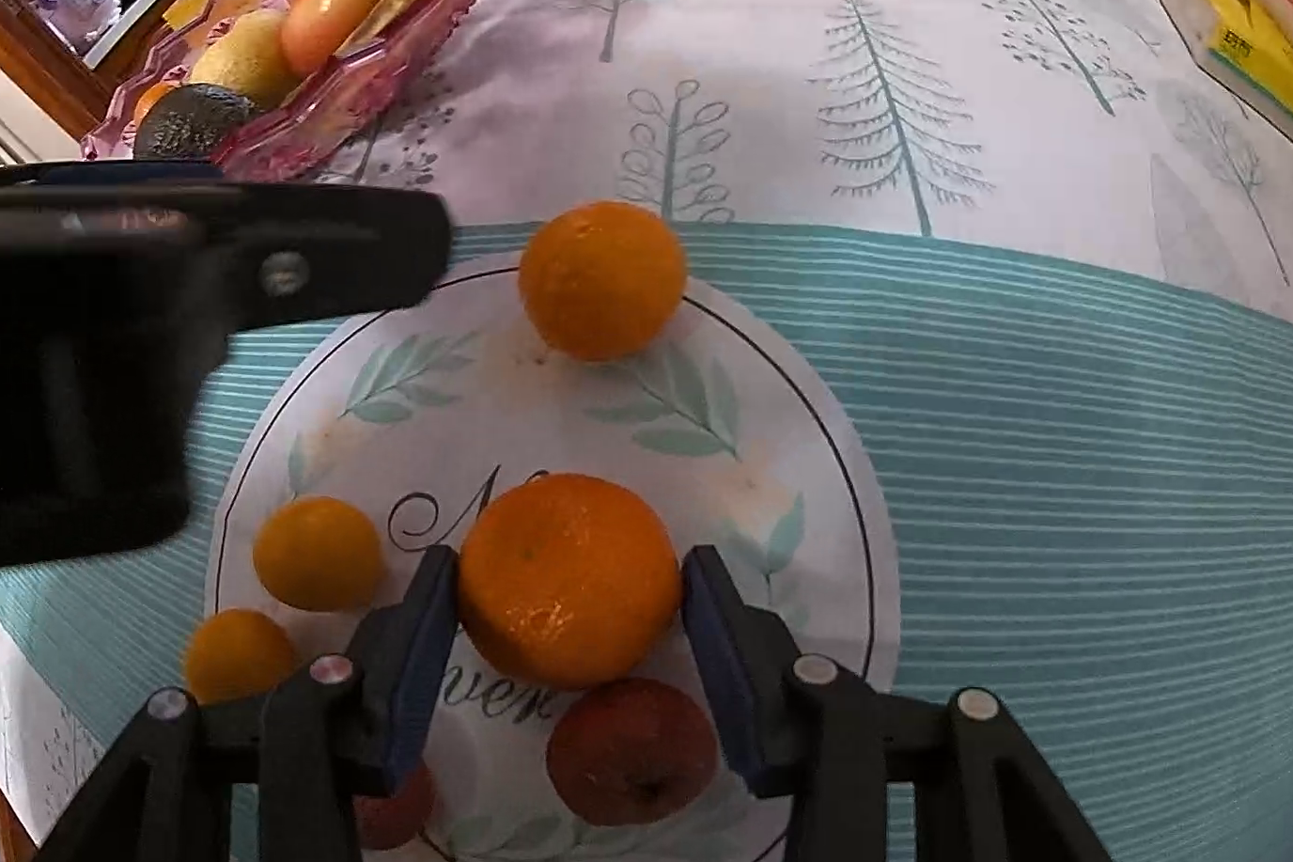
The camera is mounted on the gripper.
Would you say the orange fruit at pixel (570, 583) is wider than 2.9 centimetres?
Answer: Yep
